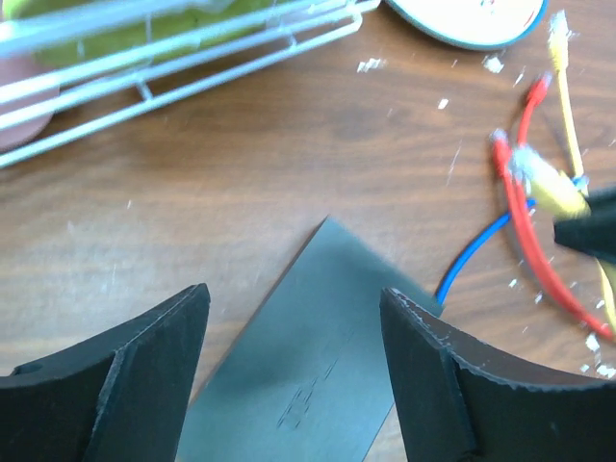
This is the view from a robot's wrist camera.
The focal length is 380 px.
Query: Is the distance from the camera to the surface at (x=383, y=52) smaller than the distance from the camera to the surface at (x=590, y=198)? (yes/no)
Result: No.
Query: Could you estimate how far the surface at (x=207, y=419) is from the camera in centimeters? No need to be exact. Write numbers in words.
Result: Twenty centimetres.
Query: the depth at the surface at (x=76, y=240) in centimeters? No need to be exact. Write numbers in words.
Result: Twenty-two centimetres.
Query: please estimate depth for the surface at (x=183, y=218)
I need it in centimeters. No need to be exact. Write numbers in words.
Result: Twenty-four centimetres.
Query: Let me know whether the surface at (x=26, y=354) is farther from the camera than 40 centimetres. (yes/no)
Result: No.
Query: how far away is the surface at (x=275, y=199) from the camera in this shot
I need it in centimeters. No need to be exact. Write numbers in words.
Result: Twenty-six centimetres.
